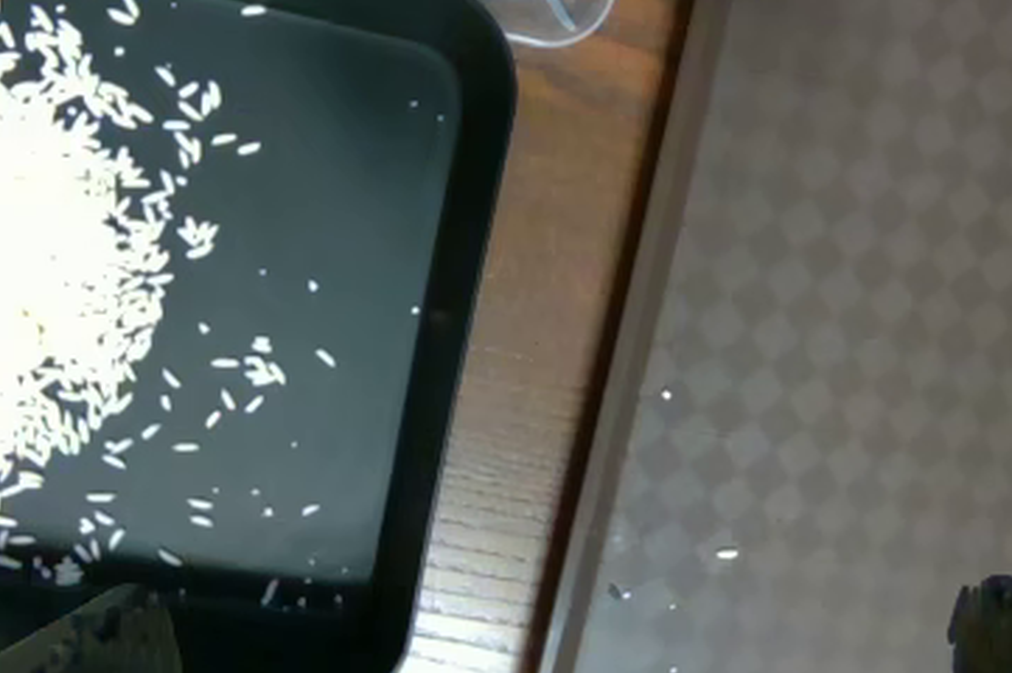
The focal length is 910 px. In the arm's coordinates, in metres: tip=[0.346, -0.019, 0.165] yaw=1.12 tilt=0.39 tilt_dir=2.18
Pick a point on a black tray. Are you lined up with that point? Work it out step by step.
Black tray: at (368, 77)
Going straight down, the gripper lands at: (438, 357)
Offset right in the picture ≈ -0.019 m
Offset up in the picture ≈ 0.078 m
Picture right, in the arm's axes = (cos(yaw), sin(yaw)) = (cos(1.12), sin(1.12)) = (0.436, 0.900)
Picture up, in the arm's axes = (-sin(yaw), cos(yaw)) = (-0.900, 0.436)
Move = offset right * picture right + offset up * picture up = -0.019 * (0.436, 0.900) + 0.078 * (-0.900, 0.436) = (-0.078, 0.017) m
Target = tip + move = (0.346, -0.019) + (-0.078, 0.017) = (0.268, -0.002) m
Length of the move = sqrt((-0.078)^2 + 0.017^2) = 0.080 m
Lined up (within 0.02 m)? 0.080 >= 0.02, so no
